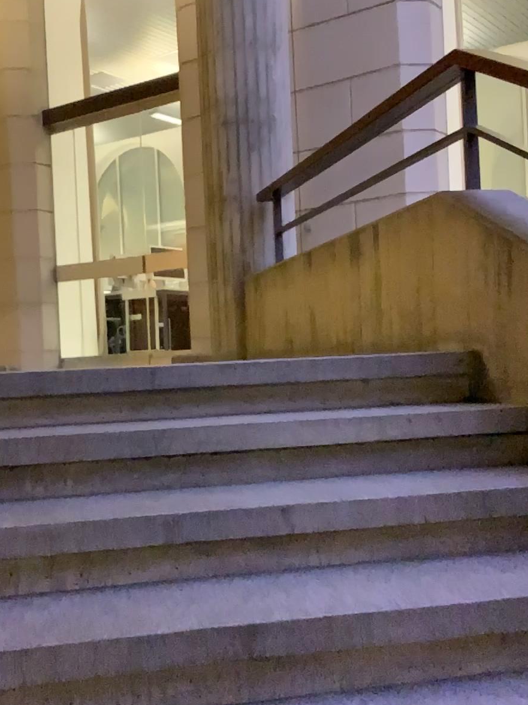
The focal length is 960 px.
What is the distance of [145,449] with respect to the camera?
236cm

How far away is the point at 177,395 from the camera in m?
2.66

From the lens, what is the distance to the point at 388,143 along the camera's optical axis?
12.6ft

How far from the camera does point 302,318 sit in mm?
4433

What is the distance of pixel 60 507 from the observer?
2.07 meters

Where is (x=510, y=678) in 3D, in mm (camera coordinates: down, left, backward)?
(604, -454, -1811)

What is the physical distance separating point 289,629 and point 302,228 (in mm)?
3049

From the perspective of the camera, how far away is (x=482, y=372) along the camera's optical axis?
2865 millimetres

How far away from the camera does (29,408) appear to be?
251cm

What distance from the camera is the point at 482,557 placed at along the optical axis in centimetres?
213

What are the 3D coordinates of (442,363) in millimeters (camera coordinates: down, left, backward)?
(33, -525, -2875)

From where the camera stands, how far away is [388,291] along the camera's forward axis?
11.6 feet

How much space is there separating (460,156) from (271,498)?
1.54 m

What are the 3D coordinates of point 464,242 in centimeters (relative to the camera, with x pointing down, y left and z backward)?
(-33, -60, -294)

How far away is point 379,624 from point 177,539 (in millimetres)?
475
